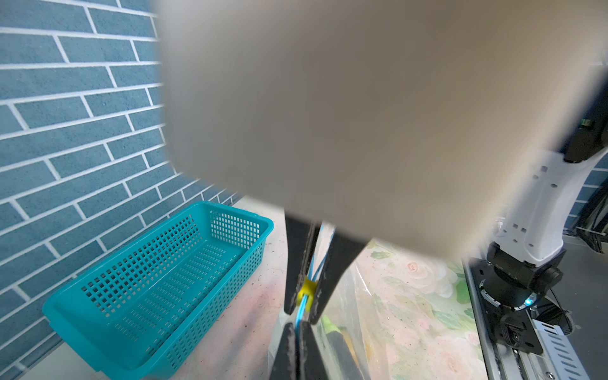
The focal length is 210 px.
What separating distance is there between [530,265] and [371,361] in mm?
287

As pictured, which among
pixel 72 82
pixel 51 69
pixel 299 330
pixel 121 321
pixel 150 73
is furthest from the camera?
pixel 150 73

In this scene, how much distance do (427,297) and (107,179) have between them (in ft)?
2.319

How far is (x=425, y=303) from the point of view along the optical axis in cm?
43.7

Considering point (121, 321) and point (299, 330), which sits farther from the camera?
point (121, 321)

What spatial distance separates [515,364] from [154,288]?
0.703 m

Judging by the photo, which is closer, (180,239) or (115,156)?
(115,156)

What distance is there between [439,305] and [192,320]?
46.2 centimetres

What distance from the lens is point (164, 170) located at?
54.5 cm

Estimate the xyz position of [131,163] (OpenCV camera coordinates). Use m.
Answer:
(-0.366, -0.093, 0.476)

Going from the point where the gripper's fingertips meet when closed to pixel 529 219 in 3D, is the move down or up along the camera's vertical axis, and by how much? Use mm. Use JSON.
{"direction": "up", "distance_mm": 35}

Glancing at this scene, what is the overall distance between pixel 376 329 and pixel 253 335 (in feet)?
0.760

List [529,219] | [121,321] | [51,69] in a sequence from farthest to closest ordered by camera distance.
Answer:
[121,321] > [51,69] > [529,219]

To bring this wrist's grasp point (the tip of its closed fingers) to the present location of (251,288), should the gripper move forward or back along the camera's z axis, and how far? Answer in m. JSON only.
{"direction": "forward", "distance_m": 0.388}

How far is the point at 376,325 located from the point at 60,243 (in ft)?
1.995

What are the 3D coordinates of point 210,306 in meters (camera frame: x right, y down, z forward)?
(-0.147, 0.158, 0.367)

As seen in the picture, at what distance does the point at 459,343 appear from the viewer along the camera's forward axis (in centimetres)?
37.5

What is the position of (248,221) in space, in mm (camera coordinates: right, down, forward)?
(-116, 33, 527)

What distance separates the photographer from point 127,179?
474mm

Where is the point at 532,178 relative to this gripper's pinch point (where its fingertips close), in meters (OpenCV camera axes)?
(0.318, -0.089, 0.192)

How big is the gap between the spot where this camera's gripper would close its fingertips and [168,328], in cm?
43.8

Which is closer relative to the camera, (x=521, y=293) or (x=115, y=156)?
(x=521, y=293)

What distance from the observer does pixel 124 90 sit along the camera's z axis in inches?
17.28

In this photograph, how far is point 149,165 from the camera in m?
0.510

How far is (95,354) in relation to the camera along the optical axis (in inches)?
11.42

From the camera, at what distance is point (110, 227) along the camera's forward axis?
1.521 ft

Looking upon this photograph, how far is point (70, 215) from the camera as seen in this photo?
1.309 feet
